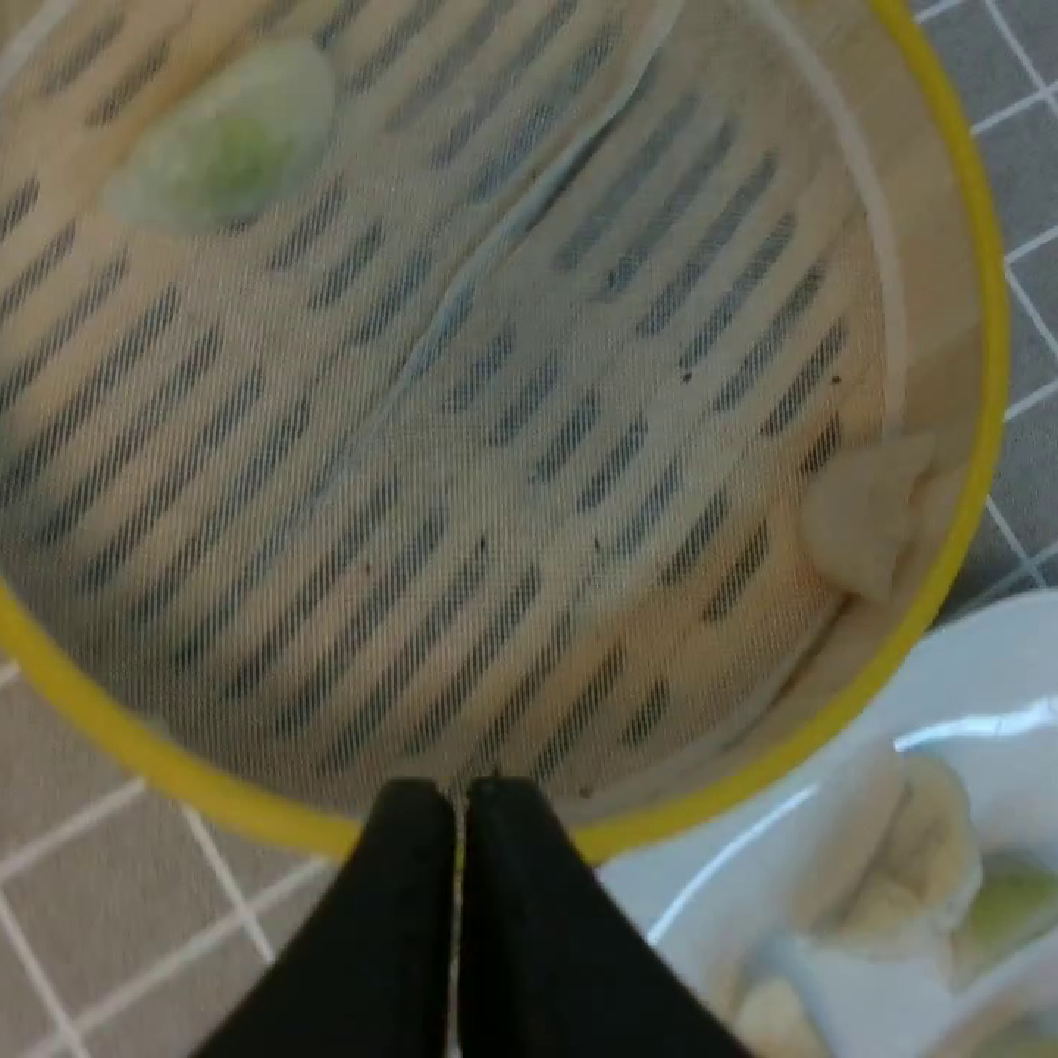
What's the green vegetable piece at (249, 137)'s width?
1.3 inches.
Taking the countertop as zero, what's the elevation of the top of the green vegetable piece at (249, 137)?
1.2 inches.
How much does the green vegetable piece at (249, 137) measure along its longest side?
2.6 inches.
